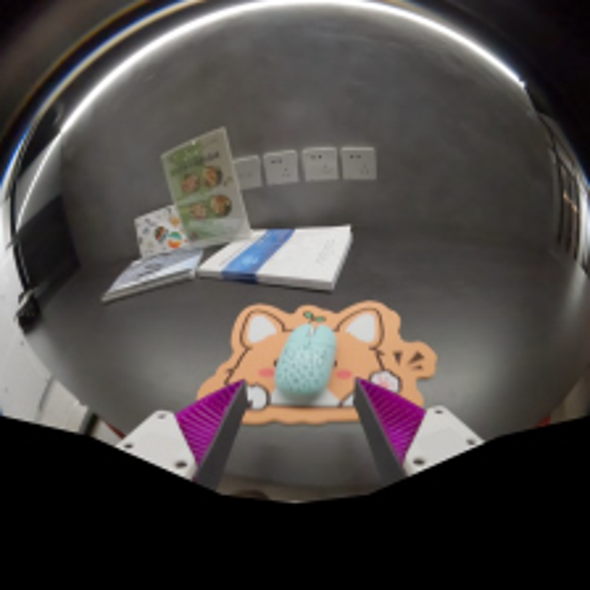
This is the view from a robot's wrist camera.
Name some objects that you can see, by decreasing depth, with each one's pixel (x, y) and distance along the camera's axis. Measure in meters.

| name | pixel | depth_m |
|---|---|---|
| white patterned card | [159, 233] | 0.646 |
| white wall socket | [248, 169] | 0.558 |
| white booklet | [177, 264] | 0.548 |
| white wall socket | [280, 167] | 0.546 |
| white wall socket | [320, 164] | 0.530 |
| white wall socket | [356, 161] | 0.511 |
| white booklet | [312, 256] | 0.448 |
| orange cartoon mouse pad | [372, 346] | 0.270 |
| light blue computer mouse | [306, 359] | 0.226 |

